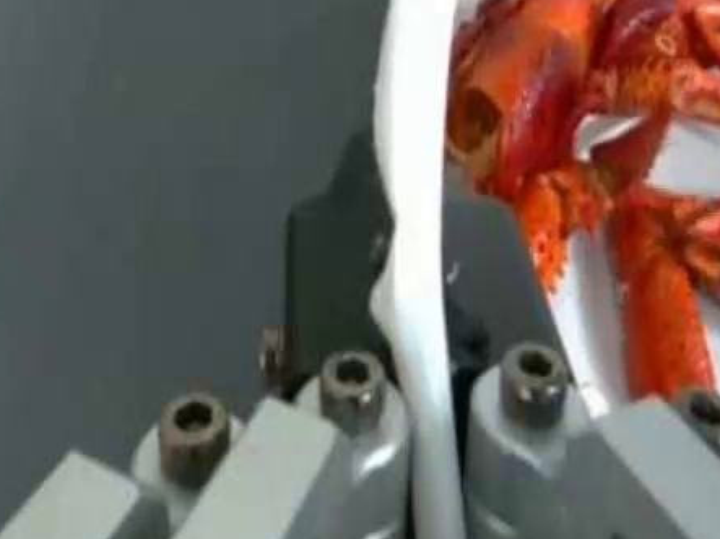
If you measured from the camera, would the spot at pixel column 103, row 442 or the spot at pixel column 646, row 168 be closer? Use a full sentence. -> Checking the spot at pixel column 103, row 442 against the spot at pixel column 646, row 168, the one with less depth is the spot at pixel column 103, row 442.
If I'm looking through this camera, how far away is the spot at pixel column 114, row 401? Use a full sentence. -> The z-distance from the camera to the spot at pixel column 114, row 401 is 15.9 cm.
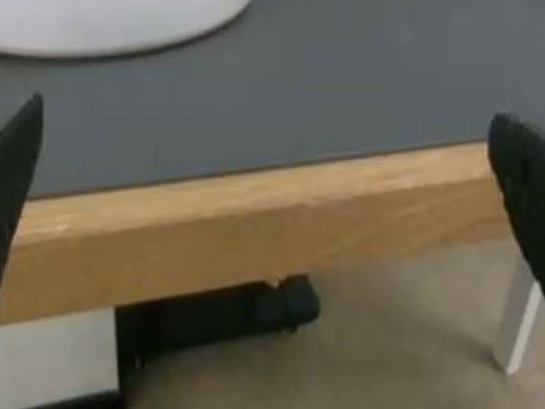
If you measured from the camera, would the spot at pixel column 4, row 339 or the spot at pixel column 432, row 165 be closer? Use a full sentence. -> Checking the spot at pixel column 4, row 339 against the spot at pixel column 432, row 165, the one with less depth is the spot at pixel column 432, row 165.
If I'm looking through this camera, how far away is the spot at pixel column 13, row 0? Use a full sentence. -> The z-distance from the camera to the spot at pixel column 13, row 0 is 21.8 cm.
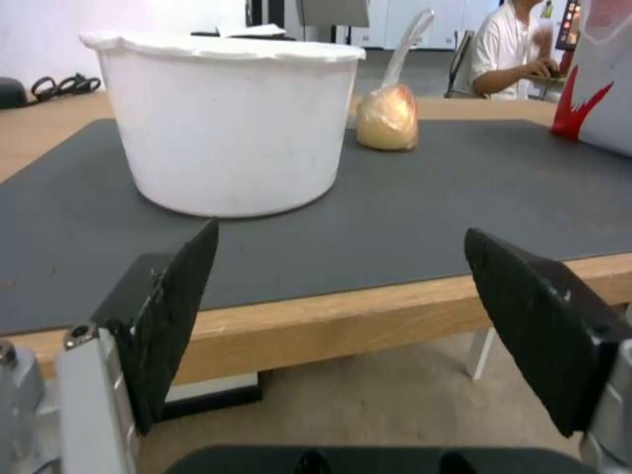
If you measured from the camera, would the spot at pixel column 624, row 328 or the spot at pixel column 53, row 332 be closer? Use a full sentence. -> Checking the spot at pixel column 624, row 328 against the spot at pixel column 53, row 332, the one with less depth is the spot at pixel column 624, row 328.
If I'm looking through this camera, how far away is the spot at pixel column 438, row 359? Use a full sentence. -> The z-distance from the camera to the spot at pixel column 438, row 359 is 125.1 cm.
